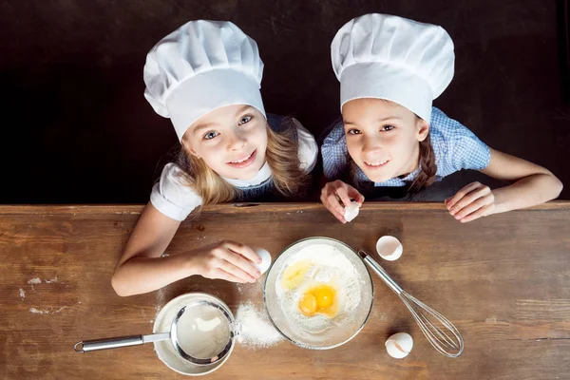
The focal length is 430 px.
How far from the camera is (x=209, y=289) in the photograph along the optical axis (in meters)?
1.07

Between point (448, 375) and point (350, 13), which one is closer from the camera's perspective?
point (448, 375)

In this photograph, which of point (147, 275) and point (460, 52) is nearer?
point (147, 275)

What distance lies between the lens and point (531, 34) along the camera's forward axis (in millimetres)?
1870

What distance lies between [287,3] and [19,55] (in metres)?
1.22

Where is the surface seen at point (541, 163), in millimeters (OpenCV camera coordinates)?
(1057, -108, 1776)

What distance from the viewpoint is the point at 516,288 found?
1.05 metres

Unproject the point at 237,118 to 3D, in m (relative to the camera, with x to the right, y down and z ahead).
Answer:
(-0.11, -0.17, 1.03)

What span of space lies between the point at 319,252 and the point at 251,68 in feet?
1.58

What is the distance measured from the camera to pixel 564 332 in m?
1.03

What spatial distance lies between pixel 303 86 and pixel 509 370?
1.29 meters

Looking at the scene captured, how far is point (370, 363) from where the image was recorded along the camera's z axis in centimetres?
102

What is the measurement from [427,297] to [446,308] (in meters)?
0.05

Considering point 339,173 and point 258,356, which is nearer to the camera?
point 258,356

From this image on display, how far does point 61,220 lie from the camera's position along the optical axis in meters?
1.12

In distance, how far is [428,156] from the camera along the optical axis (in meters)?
1.24

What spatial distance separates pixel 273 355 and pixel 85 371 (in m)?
0.46

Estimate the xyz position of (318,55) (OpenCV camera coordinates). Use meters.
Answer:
(0.15, -0.59, 1.88)

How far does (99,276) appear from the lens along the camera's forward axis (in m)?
1.09

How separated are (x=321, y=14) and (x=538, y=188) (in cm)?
121

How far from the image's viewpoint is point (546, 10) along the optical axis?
6.21ft

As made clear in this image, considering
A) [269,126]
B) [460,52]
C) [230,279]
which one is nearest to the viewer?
[230,279]

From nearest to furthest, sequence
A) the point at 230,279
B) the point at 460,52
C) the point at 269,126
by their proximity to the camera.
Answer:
the point at 230,279 → the point at 269,126 → the point at 460,52
